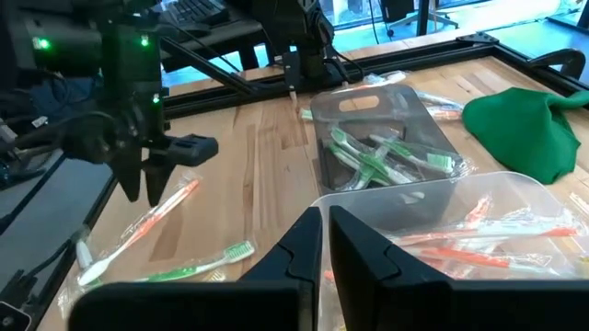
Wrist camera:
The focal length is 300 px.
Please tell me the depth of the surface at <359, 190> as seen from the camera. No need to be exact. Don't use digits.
eleven inches
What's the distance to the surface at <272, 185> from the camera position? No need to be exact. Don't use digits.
sixteen inches
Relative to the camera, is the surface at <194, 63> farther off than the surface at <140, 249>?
yes
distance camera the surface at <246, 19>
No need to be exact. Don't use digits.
thirty-five inches
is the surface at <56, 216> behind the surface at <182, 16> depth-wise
no
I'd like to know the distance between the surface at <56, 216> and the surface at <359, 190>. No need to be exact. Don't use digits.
eighteen inches
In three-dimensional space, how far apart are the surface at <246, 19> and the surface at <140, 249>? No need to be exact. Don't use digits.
thirty inches
